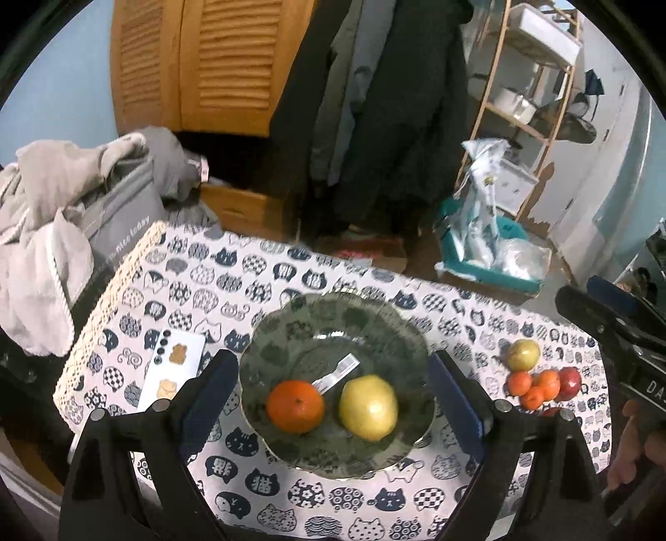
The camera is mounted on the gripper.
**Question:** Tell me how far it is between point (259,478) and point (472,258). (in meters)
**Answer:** 0.667 m

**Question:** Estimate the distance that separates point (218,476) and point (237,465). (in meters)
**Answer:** 0.029 m

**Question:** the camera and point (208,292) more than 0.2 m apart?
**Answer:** Yes

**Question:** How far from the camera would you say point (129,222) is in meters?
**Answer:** 0.354 m

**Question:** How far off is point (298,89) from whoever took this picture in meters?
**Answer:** 0.442 m

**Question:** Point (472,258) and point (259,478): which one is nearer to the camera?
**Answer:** Point (259,478)

